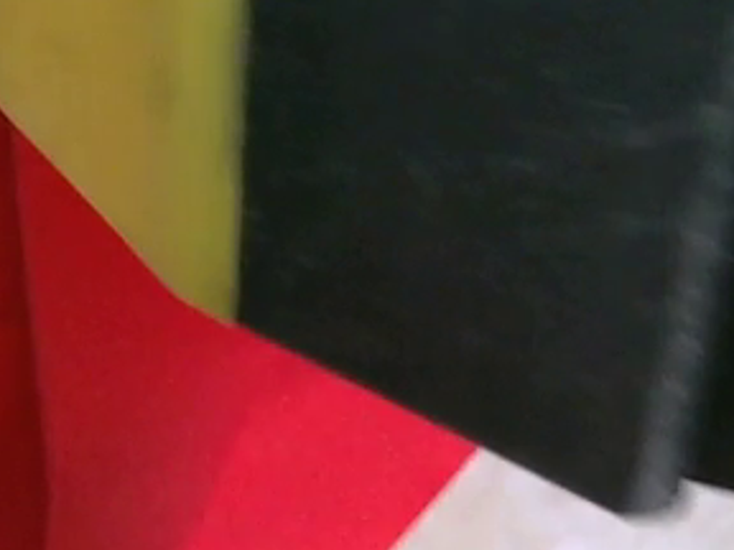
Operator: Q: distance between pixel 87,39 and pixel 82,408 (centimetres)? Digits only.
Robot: 5.1
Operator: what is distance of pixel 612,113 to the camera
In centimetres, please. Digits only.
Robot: 5.4
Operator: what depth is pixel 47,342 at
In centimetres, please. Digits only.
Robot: 10.6
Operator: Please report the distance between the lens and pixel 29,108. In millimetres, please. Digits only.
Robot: 83
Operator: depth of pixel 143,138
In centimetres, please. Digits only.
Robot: 6.5
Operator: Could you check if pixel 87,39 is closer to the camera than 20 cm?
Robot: Yep
